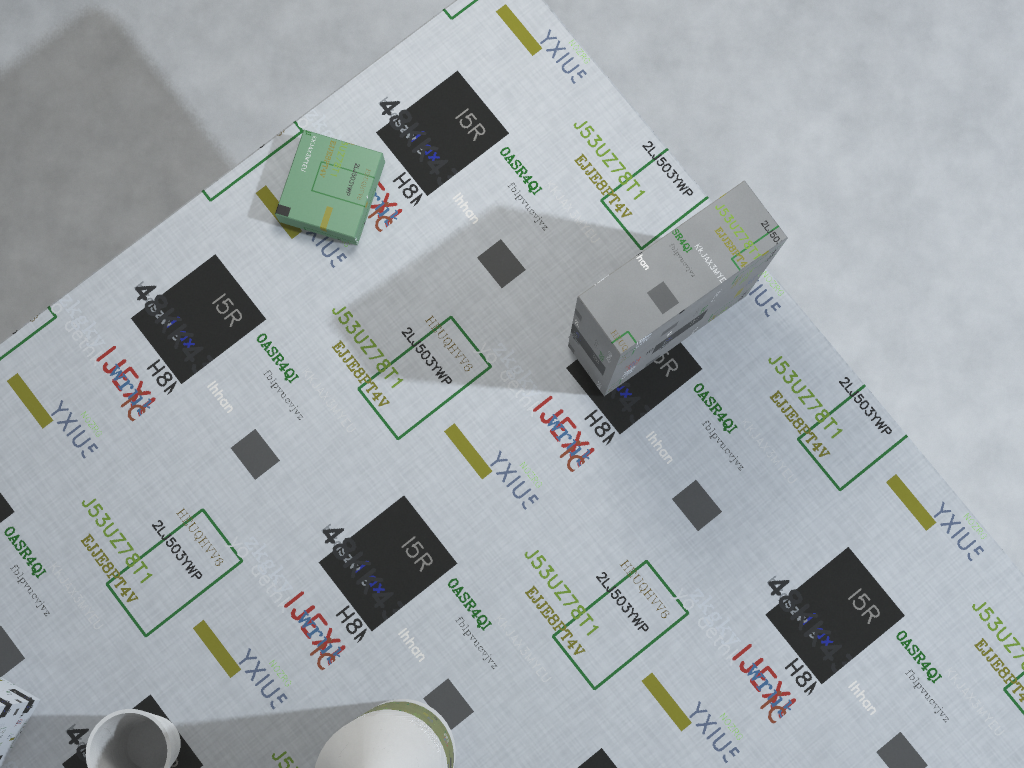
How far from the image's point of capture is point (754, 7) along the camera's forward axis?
205.0cm

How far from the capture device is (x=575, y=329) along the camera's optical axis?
4.085ft

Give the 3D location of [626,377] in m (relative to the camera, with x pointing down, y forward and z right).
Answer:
(-0.005, 1.313, 0.095)

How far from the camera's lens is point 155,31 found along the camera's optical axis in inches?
80.58

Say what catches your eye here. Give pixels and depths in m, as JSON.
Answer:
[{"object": "box", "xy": [673, 287], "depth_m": 1.137}]

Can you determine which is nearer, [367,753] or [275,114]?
[367,753]

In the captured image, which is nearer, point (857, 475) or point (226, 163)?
point (857, 475)

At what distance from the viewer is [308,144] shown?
134.0cm

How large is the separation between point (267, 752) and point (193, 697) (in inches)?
3.00

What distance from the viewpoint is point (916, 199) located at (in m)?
2.012

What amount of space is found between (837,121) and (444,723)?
108.0cm

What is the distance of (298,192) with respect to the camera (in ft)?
4.378

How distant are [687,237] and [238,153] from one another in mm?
1020

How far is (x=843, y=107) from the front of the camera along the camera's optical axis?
79.91 inches

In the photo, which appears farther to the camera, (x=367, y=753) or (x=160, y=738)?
(x=160, y=738)

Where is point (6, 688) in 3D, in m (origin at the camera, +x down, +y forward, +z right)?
(0.246, 1.271, -0.408)

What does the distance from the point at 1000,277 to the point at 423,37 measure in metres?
0.943

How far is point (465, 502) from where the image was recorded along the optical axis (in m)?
1.324
